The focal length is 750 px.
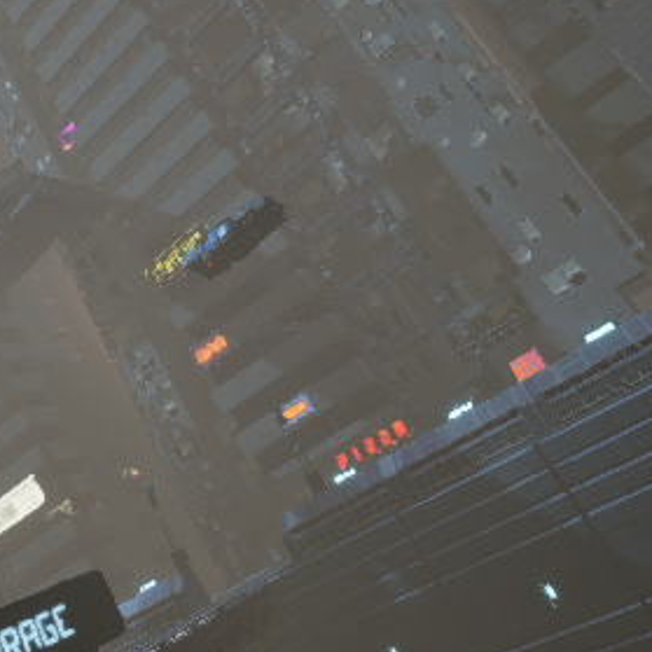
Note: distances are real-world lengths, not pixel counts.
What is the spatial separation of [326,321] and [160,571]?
27.6m

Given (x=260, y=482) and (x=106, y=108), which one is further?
(x=106, y=108)

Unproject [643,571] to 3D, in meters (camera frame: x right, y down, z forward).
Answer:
(10.33, 8.30, 28.15)

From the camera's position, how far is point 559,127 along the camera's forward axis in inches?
1813

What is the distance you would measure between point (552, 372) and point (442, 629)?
1076 centimetres

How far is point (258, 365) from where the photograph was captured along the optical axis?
145 feet

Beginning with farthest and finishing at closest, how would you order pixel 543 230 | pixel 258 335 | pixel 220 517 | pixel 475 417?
pixel 220 517, pixel 258 335, pixel 543 230, pixel 475 417

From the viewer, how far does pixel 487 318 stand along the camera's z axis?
4344 centimetres

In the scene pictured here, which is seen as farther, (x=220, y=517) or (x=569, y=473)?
(x=220, y=517)

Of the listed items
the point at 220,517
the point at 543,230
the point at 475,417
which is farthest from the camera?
the point at 220,517

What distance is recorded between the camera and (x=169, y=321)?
50.2m

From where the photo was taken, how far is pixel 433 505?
100ft

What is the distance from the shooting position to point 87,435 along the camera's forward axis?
58789 mm

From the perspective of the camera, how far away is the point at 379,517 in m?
32.0

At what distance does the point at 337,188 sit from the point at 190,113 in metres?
10.5

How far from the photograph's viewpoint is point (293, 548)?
33.2m

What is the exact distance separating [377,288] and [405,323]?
2575mm

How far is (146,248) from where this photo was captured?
47.6m

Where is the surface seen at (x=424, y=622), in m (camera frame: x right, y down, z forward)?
(3.55, 11.66, 30.87)

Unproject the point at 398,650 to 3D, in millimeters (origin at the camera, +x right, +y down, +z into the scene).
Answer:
(2609, 13001, 31227)

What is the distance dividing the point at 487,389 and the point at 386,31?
21.0 m

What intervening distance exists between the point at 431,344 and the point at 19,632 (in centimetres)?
2928

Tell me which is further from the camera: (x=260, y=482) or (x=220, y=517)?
(x=220, y=517)
